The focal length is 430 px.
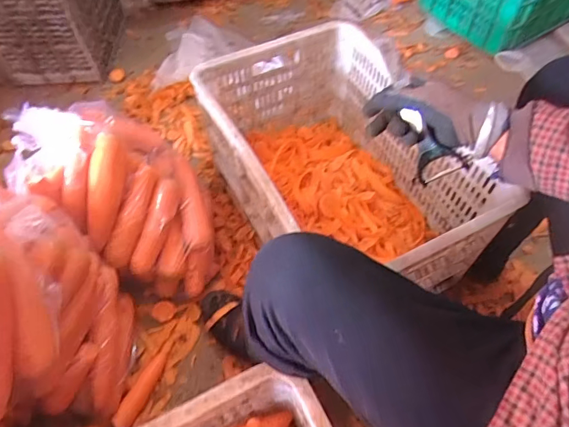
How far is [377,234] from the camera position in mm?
809

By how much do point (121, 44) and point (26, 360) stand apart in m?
1.054

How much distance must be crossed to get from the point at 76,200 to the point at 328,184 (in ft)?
1.525

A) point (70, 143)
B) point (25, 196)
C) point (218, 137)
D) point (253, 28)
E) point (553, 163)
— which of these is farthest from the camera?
point (253, 28)

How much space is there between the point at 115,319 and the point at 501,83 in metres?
1.112

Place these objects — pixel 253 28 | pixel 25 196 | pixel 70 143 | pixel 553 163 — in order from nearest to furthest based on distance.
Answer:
1. pixel 553 163
2. pixel 25 196
3. pixel 70 143
4. pixel 253 28

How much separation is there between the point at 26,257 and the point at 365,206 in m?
0.589

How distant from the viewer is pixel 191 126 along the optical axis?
107.9 centimetres

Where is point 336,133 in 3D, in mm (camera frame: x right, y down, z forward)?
(126, -194, 1032)

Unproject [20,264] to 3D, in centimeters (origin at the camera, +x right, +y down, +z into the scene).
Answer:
(-30.6, 6.0, 49.4)

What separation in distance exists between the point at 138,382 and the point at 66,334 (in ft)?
0.575

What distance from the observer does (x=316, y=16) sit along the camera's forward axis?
1.387 meters

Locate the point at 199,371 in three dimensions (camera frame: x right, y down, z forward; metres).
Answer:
(-0.150, 0.280, 0.752)

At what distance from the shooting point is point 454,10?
126.2 centimetres

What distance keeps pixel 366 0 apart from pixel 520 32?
481mm

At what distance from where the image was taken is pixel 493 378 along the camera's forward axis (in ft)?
1.265

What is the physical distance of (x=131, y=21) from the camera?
1.335m

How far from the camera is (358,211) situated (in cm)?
83.7

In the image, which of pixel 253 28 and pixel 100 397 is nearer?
pixel 100 397

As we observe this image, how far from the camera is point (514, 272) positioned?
0.845 m

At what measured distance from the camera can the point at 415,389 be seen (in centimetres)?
35.2

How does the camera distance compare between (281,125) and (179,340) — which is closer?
(179,340)

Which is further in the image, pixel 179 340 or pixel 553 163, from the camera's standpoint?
pixel 179 340
